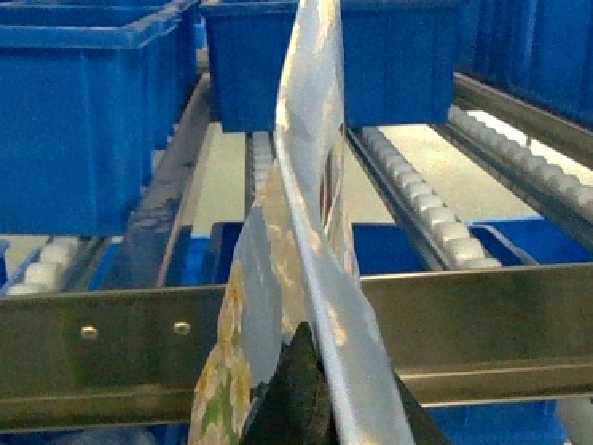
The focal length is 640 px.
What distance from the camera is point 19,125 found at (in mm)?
490

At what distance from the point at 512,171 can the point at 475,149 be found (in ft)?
0.426

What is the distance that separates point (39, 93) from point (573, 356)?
424 mm

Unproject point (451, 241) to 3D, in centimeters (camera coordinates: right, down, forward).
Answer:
(12.7, 1.5, 52.9)

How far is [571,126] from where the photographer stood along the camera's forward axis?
30.28 inches

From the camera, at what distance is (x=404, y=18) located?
76.5 cm

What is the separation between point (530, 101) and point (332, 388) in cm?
91.1

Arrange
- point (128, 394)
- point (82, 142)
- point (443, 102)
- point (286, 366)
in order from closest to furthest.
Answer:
point (286, 366)
point (128, 394)
point (82, 142)
point (443, 102)

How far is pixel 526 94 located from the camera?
915 millimetres

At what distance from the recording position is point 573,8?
2.529ft

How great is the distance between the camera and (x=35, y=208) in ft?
1.686

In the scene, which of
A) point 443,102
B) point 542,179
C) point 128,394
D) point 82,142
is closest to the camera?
point 128,394

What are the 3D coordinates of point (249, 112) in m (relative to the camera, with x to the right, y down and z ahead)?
(-0.060, -0.143, 0.820)

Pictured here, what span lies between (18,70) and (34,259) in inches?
5.70

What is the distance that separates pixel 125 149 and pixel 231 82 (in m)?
0.322

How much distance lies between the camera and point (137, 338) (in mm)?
406

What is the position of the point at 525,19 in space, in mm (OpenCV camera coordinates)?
(321, -286, 898)

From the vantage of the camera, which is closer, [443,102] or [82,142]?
[82,142]

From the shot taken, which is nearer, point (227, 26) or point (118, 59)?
point (118, 59)

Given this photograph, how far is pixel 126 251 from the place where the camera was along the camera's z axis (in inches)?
19.06

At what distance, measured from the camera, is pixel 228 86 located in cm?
81.1

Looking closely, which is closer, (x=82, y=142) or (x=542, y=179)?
(x=82, y=142)

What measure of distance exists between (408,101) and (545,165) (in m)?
0.185
